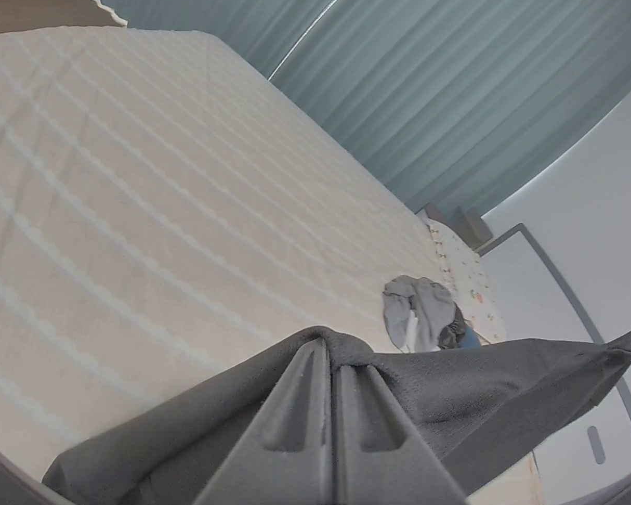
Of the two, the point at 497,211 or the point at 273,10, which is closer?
the point at 273,10

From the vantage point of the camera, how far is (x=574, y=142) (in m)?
1.253

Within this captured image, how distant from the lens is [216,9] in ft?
3.586

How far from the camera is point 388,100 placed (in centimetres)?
133.8

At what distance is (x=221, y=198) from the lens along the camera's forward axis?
0.510 metres

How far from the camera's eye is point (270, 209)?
1.963 ft

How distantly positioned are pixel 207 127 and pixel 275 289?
0.431 meters

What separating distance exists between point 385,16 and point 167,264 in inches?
59.74

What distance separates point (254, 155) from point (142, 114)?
0.295m

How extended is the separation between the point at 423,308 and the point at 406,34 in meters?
1.364

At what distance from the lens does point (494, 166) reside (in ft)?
4.905

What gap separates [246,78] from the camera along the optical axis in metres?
0.940

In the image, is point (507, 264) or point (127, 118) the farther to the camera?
point (507, 264)

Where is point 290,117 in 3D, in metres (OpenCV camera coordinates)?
(-0.107, -0.551, 1.016)

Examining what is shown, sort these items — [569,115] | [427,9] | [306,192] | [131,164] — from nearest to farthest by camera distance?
1. [131,164]
2. [306,192]
3. [427,9]
4. [569,115]

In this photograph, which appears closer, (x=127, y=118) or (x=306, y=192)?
(x=127, y=118)

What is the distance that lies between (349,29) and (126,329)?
61.43 inches

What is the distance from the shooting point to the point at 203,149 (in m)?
0.544

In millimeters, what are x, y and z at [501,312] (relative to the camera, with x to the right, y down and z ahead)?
(954, 344, 1227)

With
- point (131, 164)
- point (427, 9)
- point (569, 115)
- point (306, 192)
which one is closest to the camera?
point (131, 164)

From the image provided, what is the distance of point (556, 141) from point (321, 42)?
1.645 m

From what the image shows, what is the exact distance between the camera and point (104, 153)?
36.1 centimetres

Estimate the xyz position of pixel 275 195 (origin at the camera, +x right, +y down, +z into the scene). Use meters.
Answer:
(-0.098, -0.135, 0.638)
